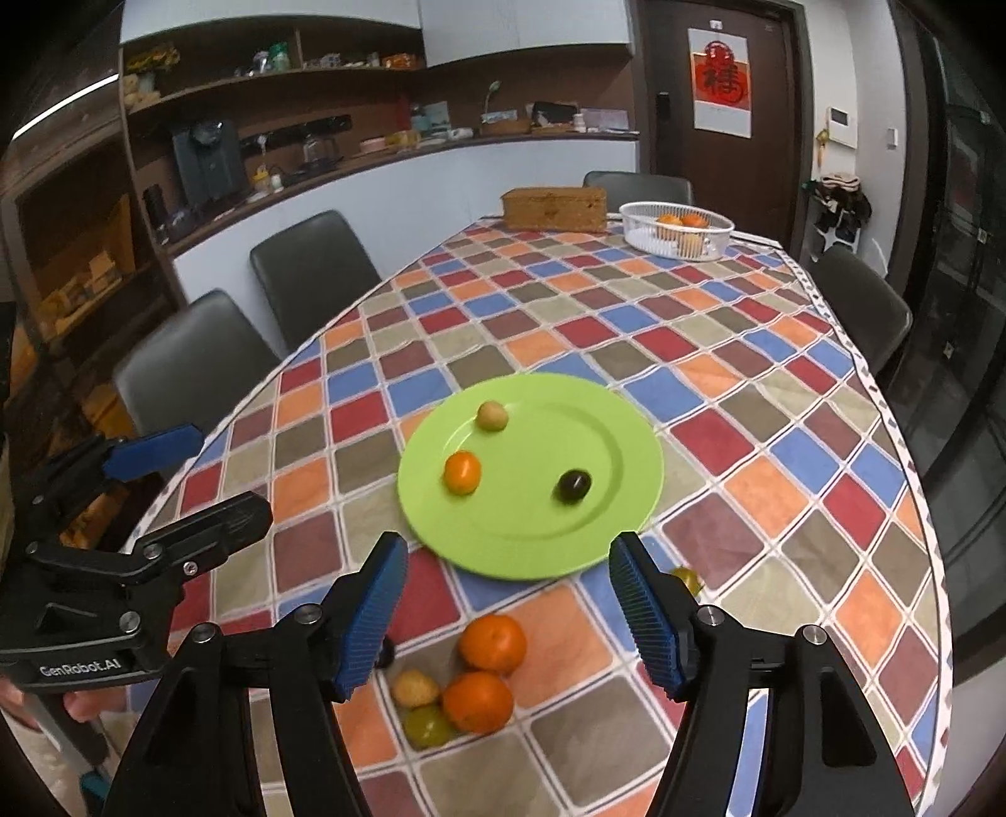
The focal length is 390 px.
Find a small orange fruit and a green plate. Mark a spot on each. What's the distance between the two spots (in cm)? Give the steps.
Small orange fruit: at (463, 469), depth ≈ 30.5 cm
Green plate: at (508, 528), depth ≈ 28.8 cm
Difference in the image plane ≈ 5.6 cm
Depth difference = 30.5 - 28.8 = 1.7 cm
Distance = √(difference in the image plane² + depth difference²) = √(5.6² + 1.7²) = 5.9 cm
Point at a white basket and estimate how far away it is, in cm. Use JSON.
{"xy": [651, 236], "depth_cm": 70.7}
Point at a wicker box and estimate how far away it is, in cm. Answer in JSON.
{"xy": [529, 208], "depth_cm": 83.8}
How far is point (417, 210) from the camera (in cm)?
146.1
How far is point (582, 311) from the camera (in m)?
0.537
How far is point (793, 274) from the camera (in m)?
0.630
